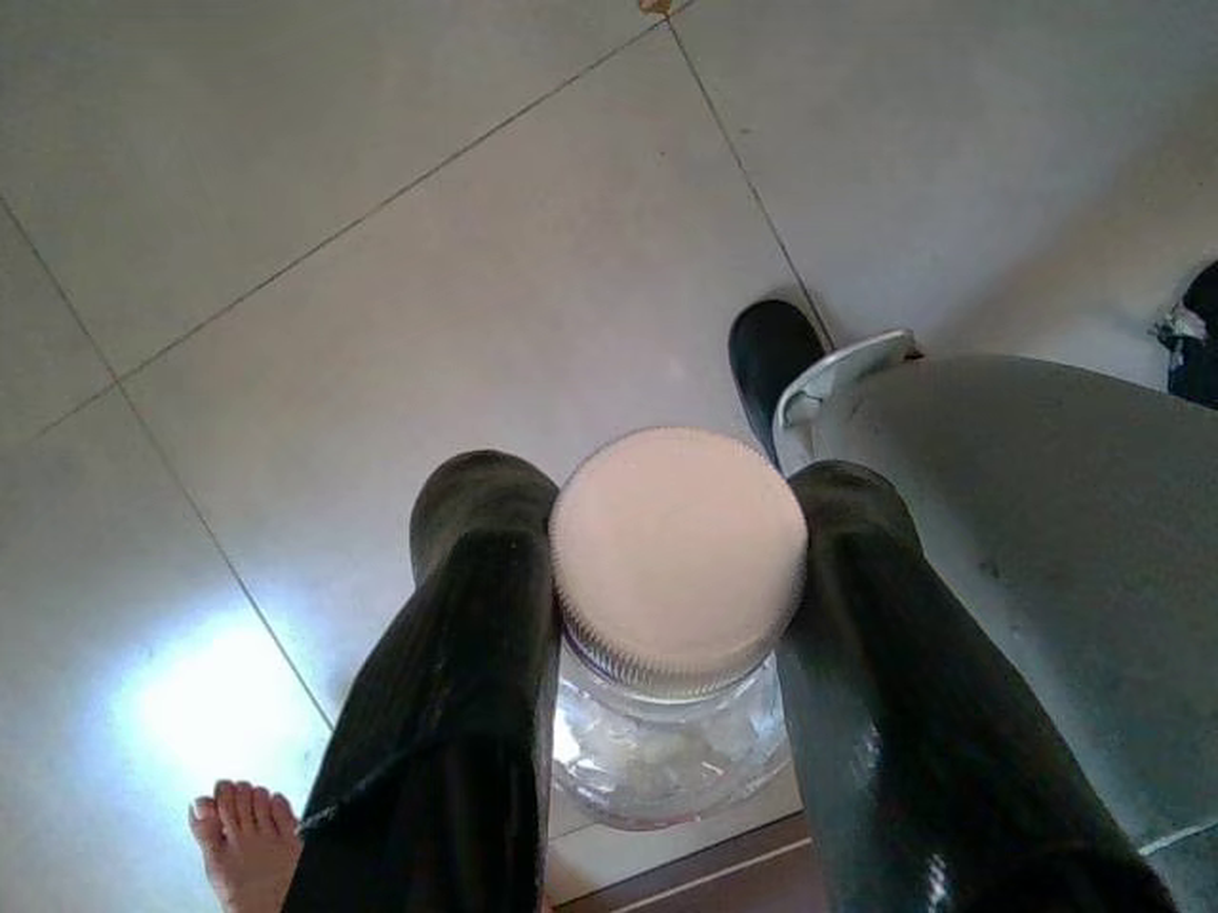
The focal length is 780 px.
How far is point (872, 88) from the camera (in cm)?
55.2
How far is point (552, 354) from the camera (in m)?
0.624
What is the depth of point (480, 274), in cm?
62.0
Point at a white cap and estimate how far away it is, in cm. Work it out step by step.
Location: (678, 533)
Edge pixels: (678, 428), (678, 697)
Span in pixels = 697 - 428 = 269 px
Real span ~ 2.9 cm
Distance from the camera = focal length * real span / span in pixels = 780 * 2.9 / 269 = 8.4 cm
